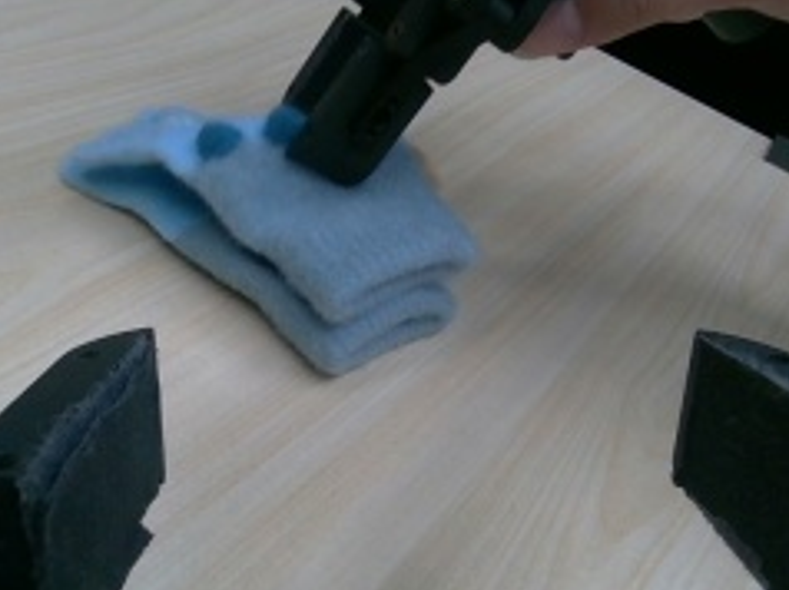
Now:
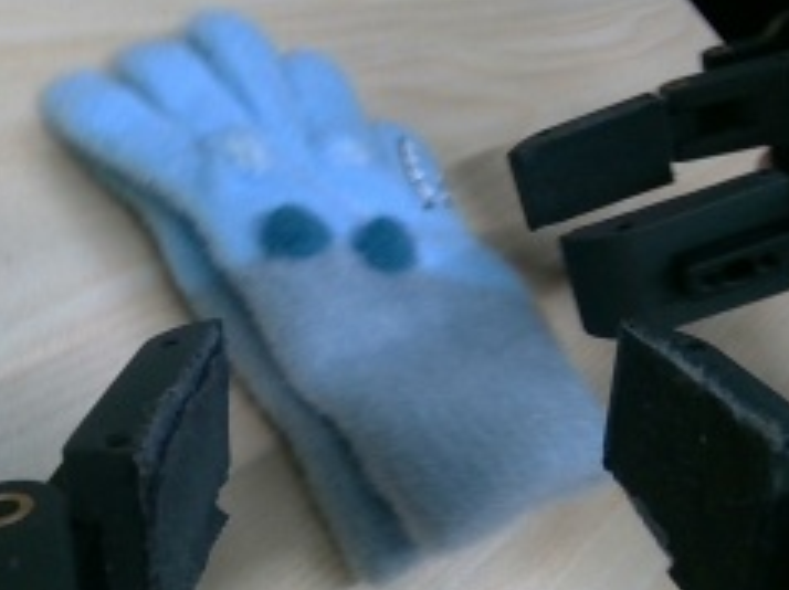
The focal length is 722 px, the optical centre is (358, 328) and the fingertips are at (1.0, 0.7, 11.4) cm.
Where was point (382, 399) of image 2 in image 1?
[289, 233]
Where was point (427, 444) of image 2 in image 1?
[320, 256]
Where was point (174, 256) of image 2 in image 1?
[155, 226]
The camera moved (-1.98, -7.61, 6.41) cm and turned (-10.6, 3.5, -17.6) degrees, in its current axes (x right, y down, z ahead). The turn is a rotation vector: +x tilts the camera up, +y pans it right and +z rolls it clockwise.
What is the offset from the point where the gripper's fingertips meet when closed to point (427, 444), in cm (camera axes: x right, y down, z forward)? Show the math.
Same point in image 1: (320, 256)
Lens distortion: small
Corrected for the turn = (320, 256) rotated by (10.6, -3.5, 17.6) degrees = (319, 103)
Shift in y = 103 - 444 = -341 px
Pixels from centre = 103 - 328 = -225 px
Depth = (focal length * move down - pixels from centre * move ahead) / shift = (722 * (-7.61) - (-225) * 6.41) / (-341) = (-5494.42 - (-1442.25)) / (-341) = -4052.17 / (-341) = 11.9 cm
Right of the camera = (x - centre x) * depth / focal length = (427 - 358) * 11.9 / 722 = 1.1 cm
Down from the camera = (y - centre y) * depth / focal length = (444 - 328) * 11.9 / 722 = 1.9 cm
Offset = (right, down, depth) - fingertips = (1.1, 1.9, 11.9) - (1.0, 0.7, 11.4) = (0.1, 1.2, 0.5) cm
Would closing now pinch that exact spot? maybe
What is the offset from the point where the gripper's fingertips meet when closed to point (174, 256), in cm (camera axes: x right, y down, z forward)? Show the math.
Same point in image 1: (155, 226)
Lens distortion: small
Corrected for the turn = (155, 226) rotated by (10.6, -3.5, 17.6) degrees = (160, 14)
Shift in y = 14 - 256 = -242 px
Pixels from centre = 14 - 328 = -314 px
Depth = (focal length * move down - pixels from centre * move ahead) / shift = (722 * (-7.61) - (-314) * 6.41) / (-242) = (-5494.42 - (-2012.74)) / (-242) = -3481.68 / (-242) = 14.4 cm
Right of the camera = (x - centre x) * depth / focal length = (174 - 358) * 14.4 / 722 = -3.7 cm
Down from the camera = (y - centre y) * depth / focal length = (256 - 328) * 14.4 / 722 = -1.4 cm
Offset = (right, down, depth) - fingertips = (-3.7, -1.4, 14.4) - (1.0, 0.7, 11.4) = (-4.7, -2.1, 3.0) cm
Would closing now pinch that exact spot? no
